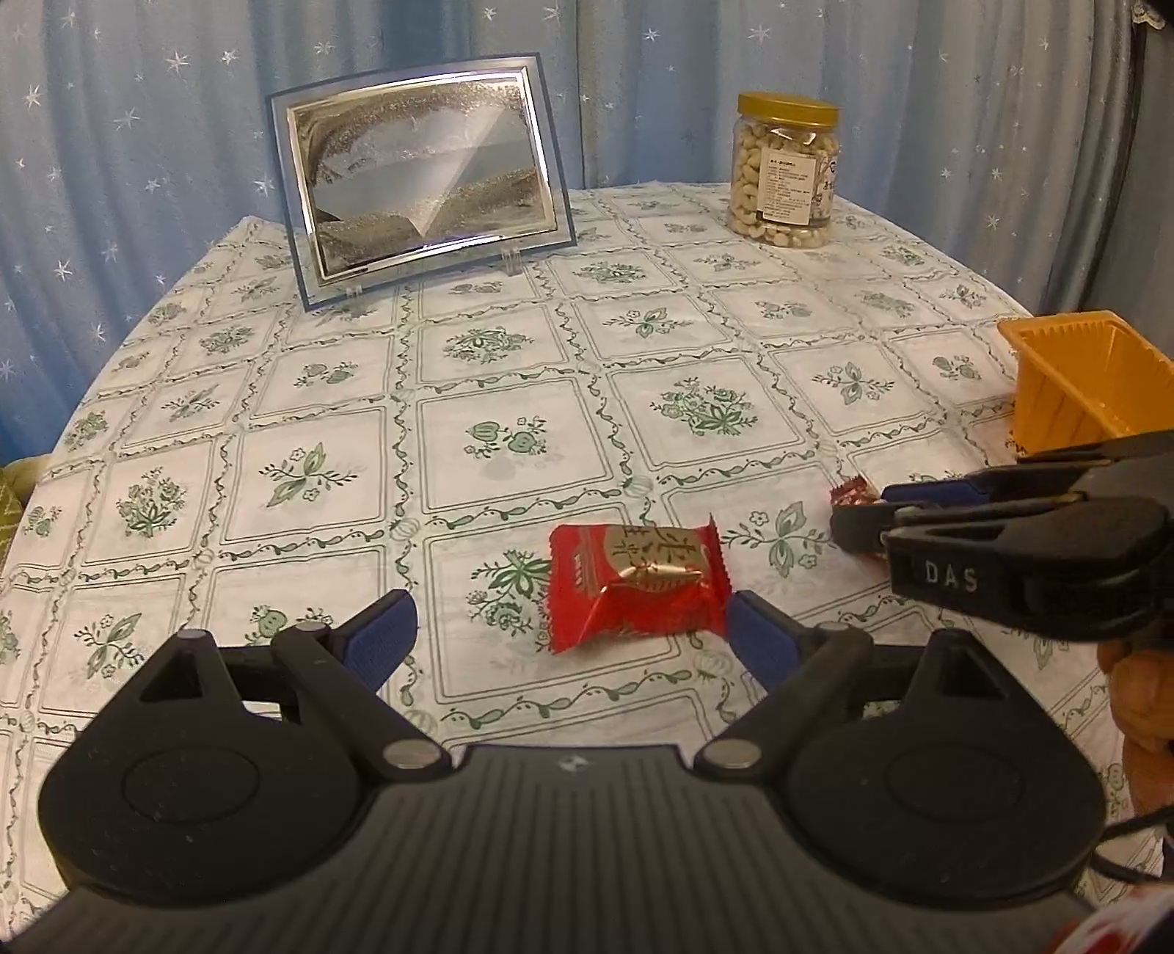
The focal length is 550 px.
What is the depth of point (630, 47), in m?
0.533
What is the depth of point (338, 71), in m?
0.475
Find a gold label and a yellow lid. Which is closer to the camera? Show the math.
Gold label: pixel (639, 579), depth: about 17.2 cm
Yellow lid: pixel (789, 111), depth: about 37.4 cm
Comparison: 17.2 < 37.4
Closer to the camera: gold label
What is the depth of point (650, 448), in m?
0.256
